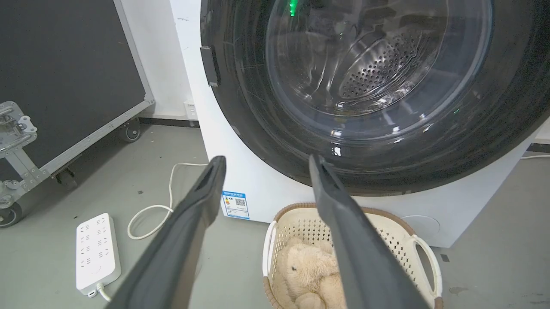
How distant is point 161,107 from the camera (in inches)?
44.85

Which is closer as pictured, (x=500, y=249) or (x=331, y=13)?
(x=331, y=13)

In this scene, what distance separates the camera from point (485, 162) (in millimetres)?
306

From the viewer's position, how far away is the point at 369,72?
0.36 metres

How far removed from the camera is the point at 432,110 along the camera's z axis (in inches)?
13.36

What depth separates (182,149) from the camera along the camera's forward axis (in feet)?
3.26

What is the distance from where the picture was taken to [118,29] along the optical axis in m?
0.85

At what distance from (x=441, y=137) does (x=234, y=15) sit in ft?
1.21

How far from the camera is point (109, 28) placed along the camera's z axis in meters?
0.81

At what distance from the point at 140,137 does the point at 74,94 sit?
1.354 feet

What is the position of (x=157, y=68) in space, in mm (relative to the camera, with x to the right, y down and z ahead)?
(-565, -393, 1003)

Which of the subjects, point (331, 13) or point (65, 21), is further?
point (65, 21)

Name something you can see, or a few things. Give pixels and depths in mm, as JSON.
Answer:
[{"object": "white washer", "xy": [267, 195], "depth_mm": 528}]

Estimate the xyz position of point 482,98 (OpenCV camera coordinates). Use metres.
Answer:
(0.297, -0.073, 0.285)

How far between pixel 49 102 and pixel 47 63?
12.6cm

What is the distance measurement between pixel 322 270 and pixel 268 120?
0.979 ft

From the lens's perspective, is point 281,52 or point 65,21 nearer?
point 281,52

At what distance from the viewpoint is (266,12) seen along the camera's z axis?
31.2 centimetres
